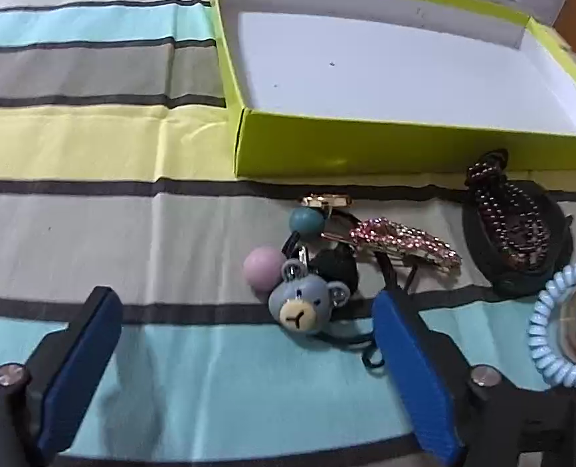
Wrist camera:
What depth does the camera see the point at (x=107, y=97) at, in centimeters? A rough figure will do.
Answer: It's roughly 17 centimeters from the lens.
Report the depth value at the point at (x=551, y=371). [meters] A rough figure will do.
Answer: Estimated at 0.14 meters.
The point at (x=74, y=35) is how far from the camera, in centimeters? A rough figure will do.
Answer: Approximately 19 centimeters.
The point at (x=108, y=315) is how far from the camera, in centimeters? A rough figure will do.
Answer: It's roughly 10 centimeters from the lens.
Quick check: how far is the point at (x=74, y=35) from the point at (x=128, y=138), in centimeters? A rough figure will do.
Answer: My estimate is 10 centimeters.
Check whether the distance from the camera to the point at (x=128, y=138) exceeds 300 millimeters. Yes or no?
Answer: no
